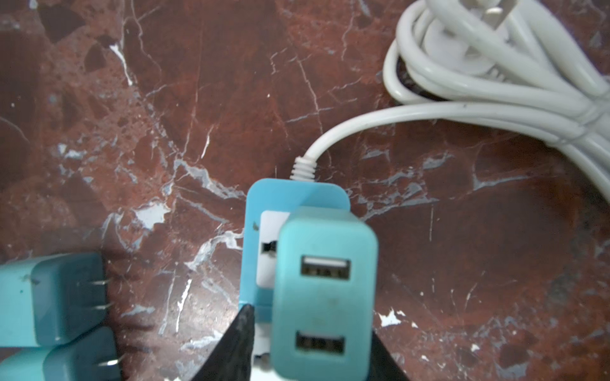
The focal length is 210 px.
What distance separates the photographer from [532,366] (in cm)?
12.6

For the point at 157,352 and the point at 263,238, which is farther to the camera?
the point at 157,352

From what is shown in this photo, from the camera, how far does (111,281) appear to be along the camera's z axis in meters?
0.136

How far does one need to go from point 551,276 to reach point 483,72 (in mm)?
119

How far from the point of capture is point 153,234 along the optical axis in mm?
135

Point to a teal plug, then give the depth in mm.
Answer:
(325,290), 54 mm

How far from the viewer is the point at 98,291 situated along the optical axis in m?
0.130

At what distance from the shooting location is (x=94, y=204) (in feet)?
0.448

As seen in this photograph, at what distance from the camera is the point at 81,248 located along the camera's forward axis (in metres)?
0.137

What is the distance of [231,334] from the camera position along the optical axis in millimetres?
75

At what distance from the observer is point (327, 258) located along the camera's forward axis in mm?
55

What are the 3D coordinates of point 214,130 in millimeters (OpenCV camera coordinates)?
(-51, -36, 133)

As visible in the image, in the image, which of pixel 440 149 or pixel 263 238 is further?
pixel 440 149

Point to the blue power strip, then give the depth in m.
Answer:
(264, 204), 0.101 m

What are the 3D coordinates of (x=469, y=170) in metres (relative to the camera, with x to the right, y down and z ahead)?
(0.102, -0.012, 0.128)

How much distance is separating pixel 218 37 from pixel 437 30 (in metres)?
0.122

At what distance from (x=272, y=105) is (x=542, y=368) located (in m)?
0.217

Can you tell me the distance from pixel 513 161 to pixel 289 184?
13.5 cm
